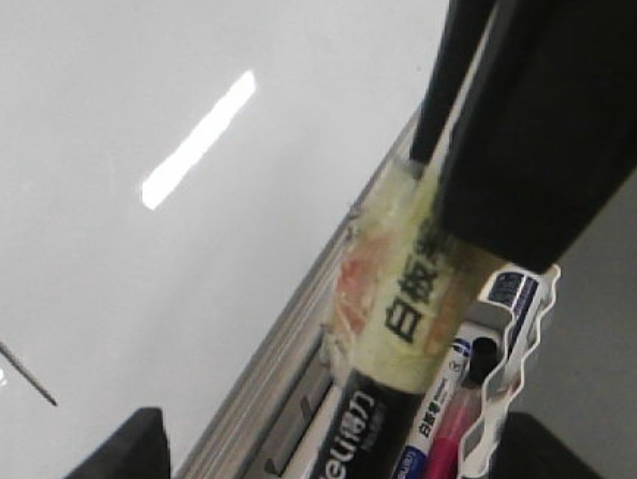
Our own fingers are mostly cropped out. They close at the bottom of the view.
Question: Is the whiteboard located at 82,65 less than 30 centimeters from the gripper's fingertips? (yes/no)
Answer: Yes

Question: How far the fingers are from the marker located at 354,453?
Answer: 1.9 centimeters

